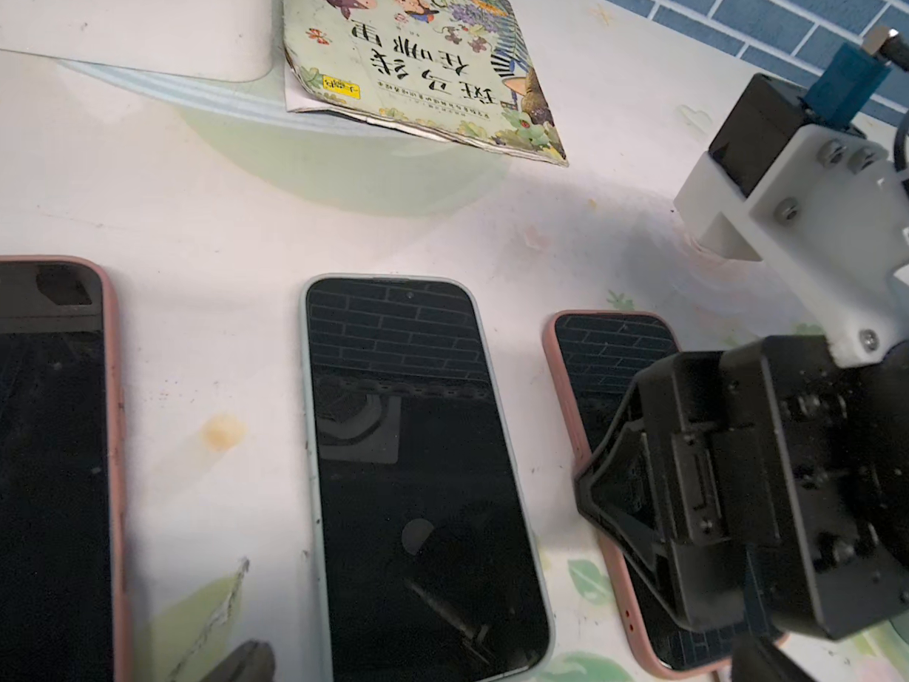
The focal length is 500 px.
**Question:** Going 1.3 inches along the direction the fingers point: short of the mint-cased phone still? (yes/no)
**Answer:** yes

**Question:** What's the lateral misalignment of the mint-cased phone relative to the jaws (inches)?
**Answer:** 1.1 to the left

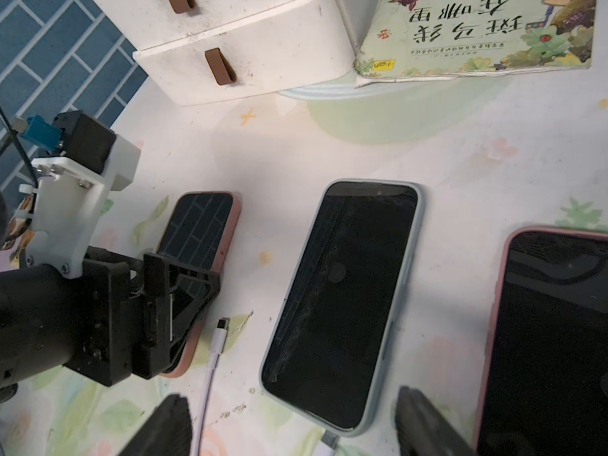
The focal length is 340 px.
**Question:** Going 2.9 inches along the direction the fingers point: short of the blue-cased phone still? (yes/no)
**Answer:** yes

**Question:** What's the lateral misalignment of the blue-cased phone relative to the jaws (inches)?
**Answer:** 1.4 to the right

